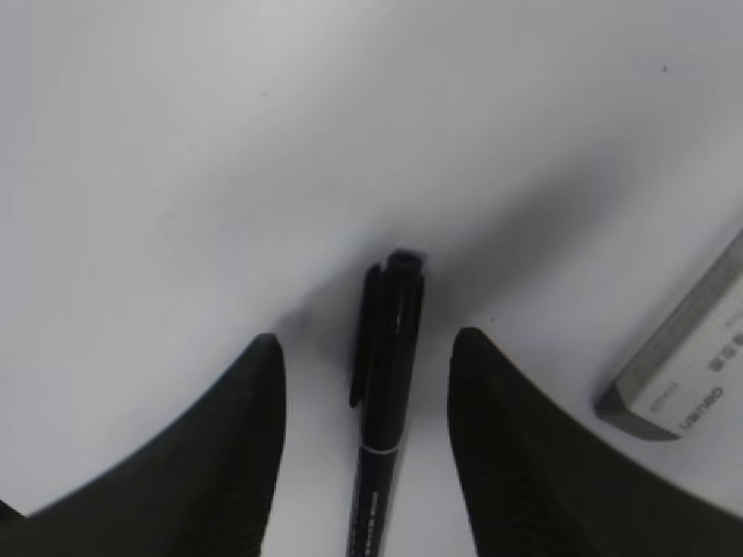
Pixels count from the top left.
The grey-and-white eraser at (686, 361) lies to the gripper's right.
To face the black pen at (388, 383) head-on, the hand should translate 0.5 cm to the right and 0.6 cm down.
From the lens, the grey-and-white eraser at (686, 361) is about 11.7 cm away.
